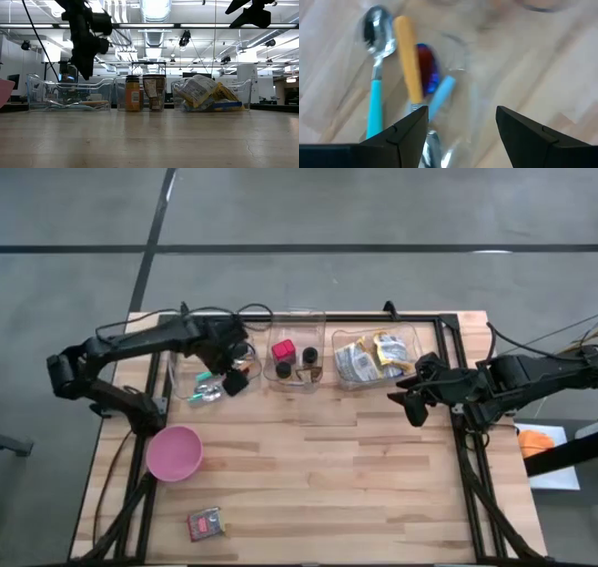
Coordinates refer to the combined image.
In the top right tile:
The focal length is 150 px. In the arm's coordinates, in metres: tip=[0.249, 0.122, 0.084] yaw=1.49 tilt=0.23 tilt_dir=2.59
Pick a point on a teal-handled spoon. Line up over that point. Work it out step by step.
Teal-handled spoon: pixel (375, 70)
Going straight down, the gripper lands at: (450, 89)
Error right in the image ≈ -0.096 m
Error up in the image ≈ 0.025 m
Image right, in the arm's axes = (cos(yaw), sin(yaw)) = (cos(1.49), sin(1.49)) = (0.081, 0.997)
Image up, in the arm's axes = (-sin(yaw), cos(yaw)) = (-0.997, 0.081)
Move = error right × image right + error up × image up = -0.096 × (0.081, 0.997) + 0.025 × (-0.997, 0.081) = (-0.033, -0.094) m
Target = tip + move = (0.249, 0.122) + (-0.033, -0.094) = (0.216, 0.028) m
Distance to move = √((-0.033)² + (-0.094)²) = 0.100 m
Lined up to begin with (within 0.02 m)? 0.100 ≥ 0.02, so no
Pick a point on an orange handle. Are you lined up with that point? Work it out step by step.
Orange handle: pixel (408, 60)
Going straight down, the gripper lands at: (450, 89)
Error right in the image ≈ -0.050 m
Error up in the image ≈ 0.038 m
Image right, in the arm's axes = (cos(yaw), sin(yaw)) = (cos(1.49), sin(1.49)) = (0.081, 0.997)
Image up, in the arm's axes = (-sin(yaw), cos(yaw)) = (-0.997, 0.081)
Move = error right × image right + error up × image up = -0.050 × (0.081, 0.997) + 0.038 × (-0.997, 0.081) = (-0.042, -0.047) m
Target = tip + move = (0.249, 0.122) + (-0.042, -0.047) = (0.207, 0.075) m
Distance to move = √((-0.042)² + (-0.047)²) = 0.063 m
Lined up (within 0.02 m)? 0.063 ≥ 0.02, so no
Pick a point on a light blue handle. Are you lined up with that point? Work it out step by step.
Light blue handle: pixel (441, 92)
Going straight down, the gripper lands at: (450, 89)
Error right in the image ≈ -0.013 m
Error up in the image ≈ -0.005 m
Image right, in the arm's axes = (cos(yaw), sin(yaw)) = (cos(1.49), sin(1.49)) = (0.081, 0.997)
Image up, in the arm's axes = (-sin(yaw), cos(yaw)) = (-0.997, 0.081)
Move = error right × image right + error up × image up = -0.013 × (0.081, 0.997) + (-0.005) × (-0.997, 0.081) = (0.004, -0.013) m
Target = tip + move = (0.249, 0.122) + (0.004, -0.013) = (0.253, 0.109) m
Distance to move = √(0.004² + (-0.013)²) = 0.014 m
Lined up (within 0.02 m)? 0.014 < 0.02, so yes
